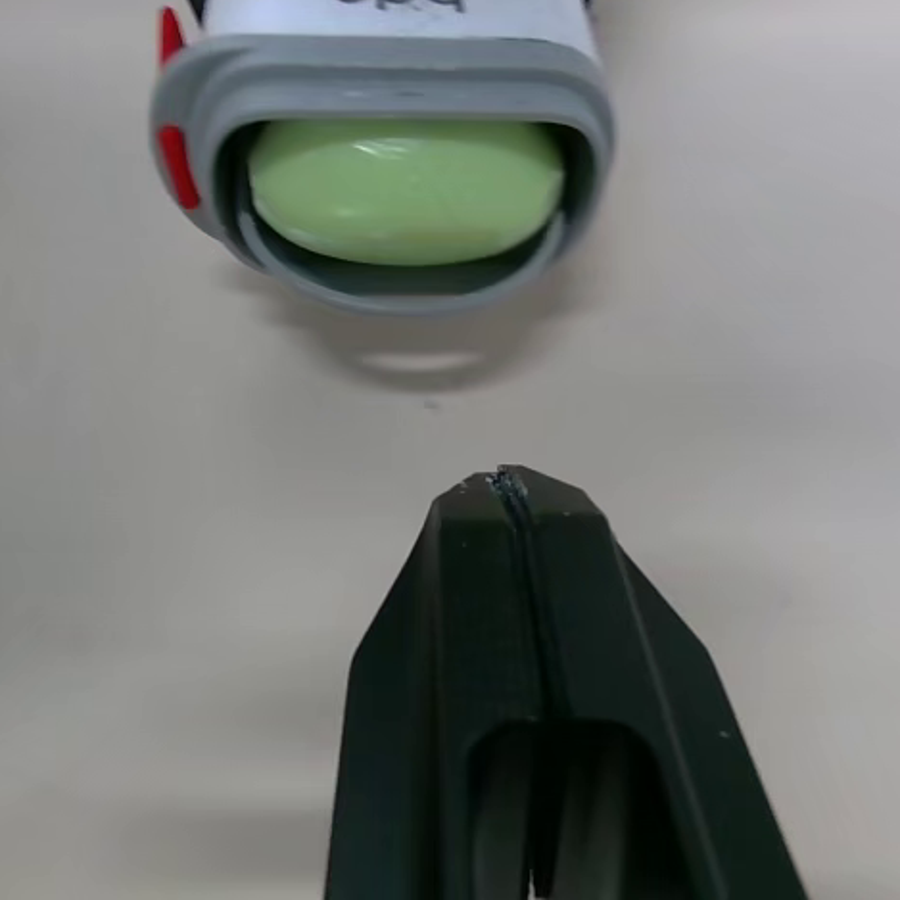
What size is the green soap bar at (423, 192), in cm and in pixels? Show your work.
True size ≈ 4.4 cm
Endpoints: (252, 192), (559, 192)
Size in the image = 559 − 252 = 307 px
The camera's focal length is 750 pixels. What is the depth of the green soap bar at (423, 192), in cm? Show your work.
Depth = focal length × true size / size in the image = 750 × 4.4 / 307 = 10.7 cm
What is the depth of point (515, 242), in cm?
10.9
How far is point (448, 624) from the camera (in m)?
0.06
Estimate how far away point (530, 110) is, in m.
0.10
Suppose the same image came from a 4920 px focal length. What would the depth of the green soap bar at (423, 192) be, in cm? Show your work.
Depth = focal length × true size / size in the image = 4920 × 4.4 / 307 = 70.5 cm
